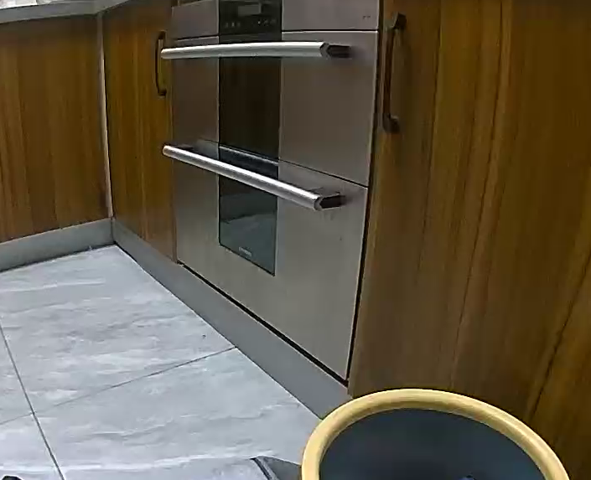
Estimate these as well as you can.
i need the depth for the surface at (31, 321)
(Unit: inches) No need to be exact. 45 inches
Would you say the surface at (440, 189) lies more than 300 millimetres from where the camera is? yes
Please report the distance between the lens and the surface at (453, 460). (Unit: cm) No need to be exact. 52 centimetres
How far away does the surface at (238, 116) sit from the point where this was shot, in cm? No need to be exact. 90 centimetres
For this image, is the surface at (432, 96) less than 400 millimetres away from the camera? no
